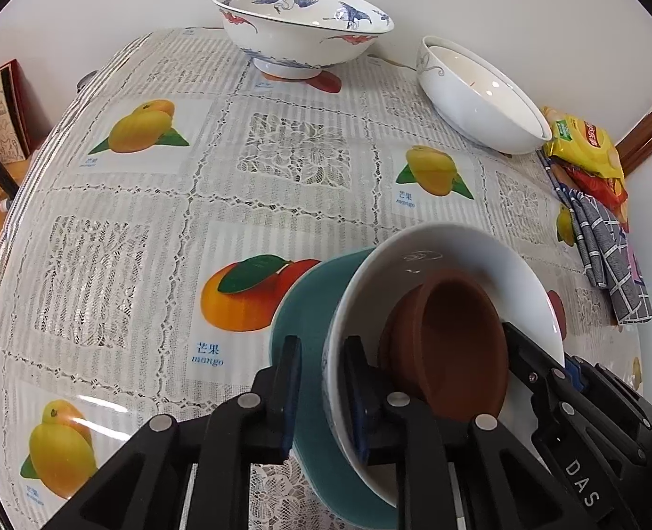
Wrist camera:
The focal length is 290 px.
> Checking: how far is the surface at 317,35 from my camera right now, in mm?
approximately 171 millimetres
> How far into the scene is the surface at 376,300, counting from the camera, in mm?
approximately 111 millimetres
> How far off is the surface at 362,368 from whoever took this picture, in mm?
approximately 86 millimetres
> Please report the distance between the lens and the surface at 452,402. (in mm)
approximately 103 millimetres
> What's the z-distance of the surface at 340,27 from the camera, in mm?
approximately 254 millimetres
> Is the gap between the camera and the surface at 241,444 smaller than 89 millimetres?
yes
